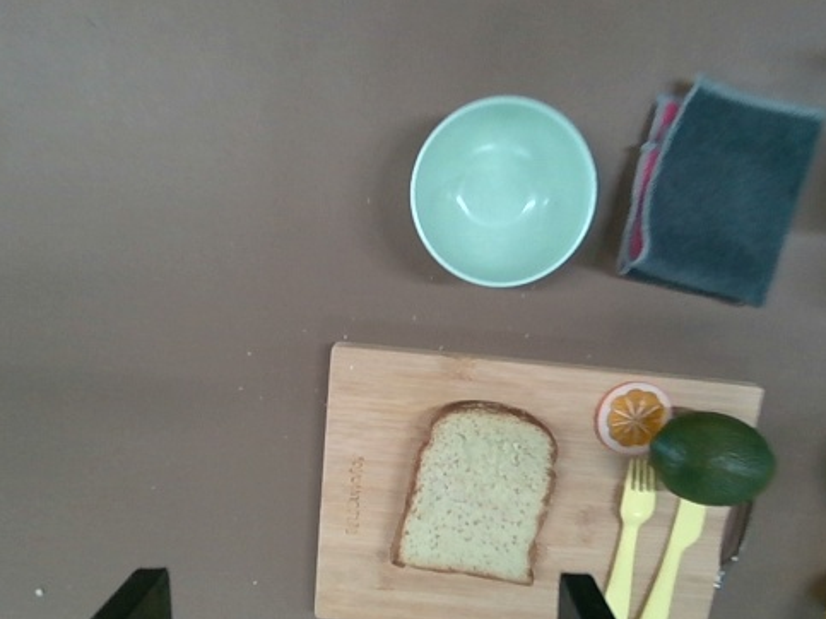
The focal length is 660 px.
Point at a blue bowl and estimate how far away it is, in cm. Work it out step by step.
Position in the image: (503, 182)
Edge pixels: (503, 96), (503, 286)
Size in pixels = 286 - 96 = 190 px
Real size ~ 12.2 cm
Depth = focal length * real size / size in pixels = 660 * 12.2 / 190 = 42.4 cm
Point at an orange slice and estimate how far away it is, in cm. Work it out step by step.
Position in the image: (633, 412)
Edge pixels: (608, 447), (651, 385)
Size in pixels = sqrt((651 - 608)**2 + (447 - 385)**2) = 75 px
Real size ~ 5.7 cm
Depth = focal length * real size / size in pixels = 660 * 5.7 / 75 = 50.2 cm
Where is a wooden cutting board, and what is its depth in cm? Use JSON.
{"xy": [385, 392], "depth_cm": 50.3}
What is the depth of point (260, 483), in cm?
53.8
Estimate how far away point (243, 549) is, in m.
0.554
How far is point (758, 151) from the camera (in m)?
0.454
